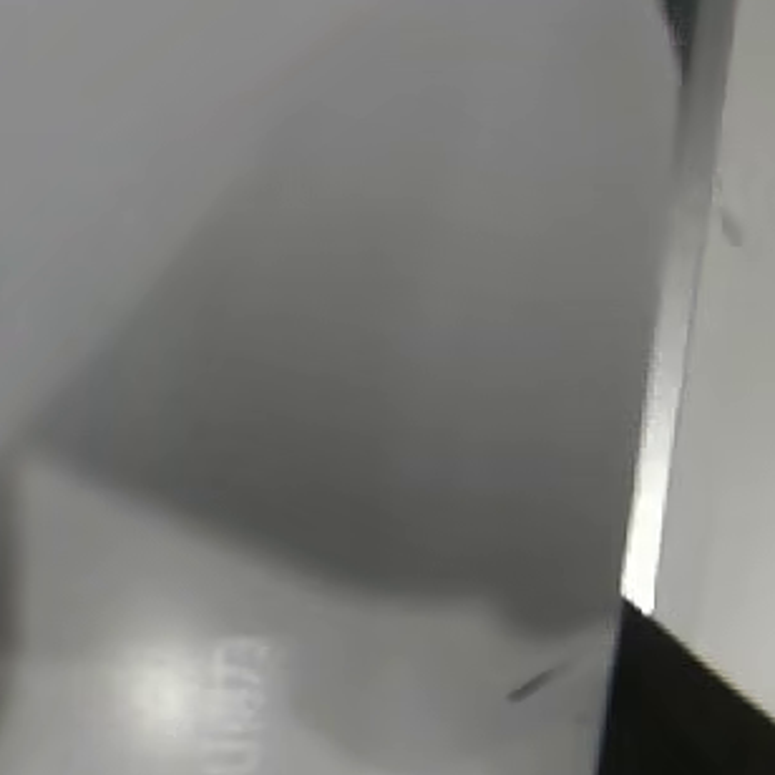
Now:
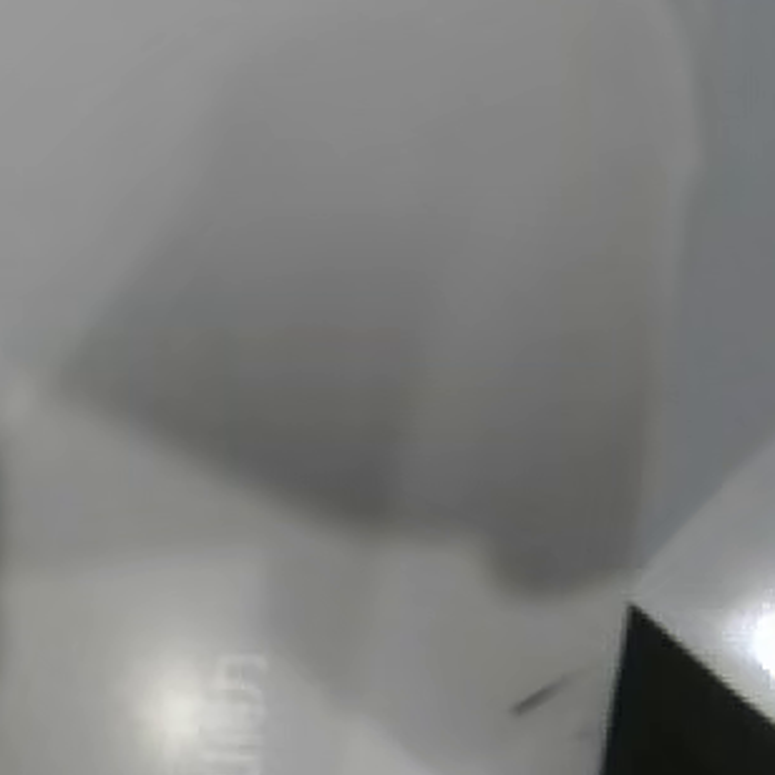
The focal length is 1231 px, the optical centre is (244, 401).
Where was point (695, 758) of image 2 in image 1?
on the gripper
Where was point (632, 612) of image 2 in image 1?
on the gripper
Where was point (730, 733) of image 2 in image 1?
on the gripper
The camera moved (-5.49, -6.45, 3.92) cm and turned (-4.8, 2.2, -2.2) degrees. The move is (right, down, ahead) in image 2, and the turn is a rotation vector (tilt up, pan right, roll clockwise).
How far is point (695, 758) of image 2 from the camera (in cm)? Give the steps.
Same point in image 1: it moves with the camera, so can't triangulate
Estimated depth ≈ 8.5 cm
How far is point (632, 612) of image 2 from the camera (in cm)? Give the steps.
Same point in image 1: it moves with the camera, so can't triangulate
Estimated depth ≈ 10.8 cm
